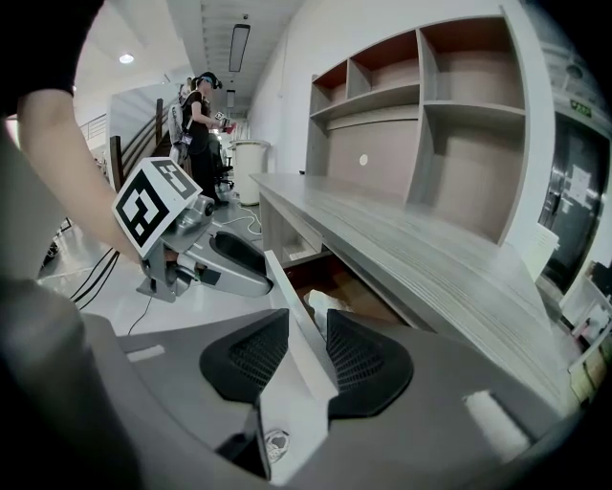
depth of the desk drawer at <349, 287> - 24.0 centimetres
real distance the spot at <407, 202> to the spot at <222, 287> - 44.4 centimetres
farther object (the spot at <222, 287> | the spot at <266, 129>) - The spot at <266, 129>
viewer distance to the spot at <396, 192> - 47.2 centimetres
the spot at <407, 202> or the spot at <381, 235> in front - The spot at <381, 235>
the spot at <180, 174>/the spot at <247, 196> closer to camera - The spot at <180, 174>
3D dist the desk drawer at <349, 287> to the spot at <180, 174> - 29.6 centimetres
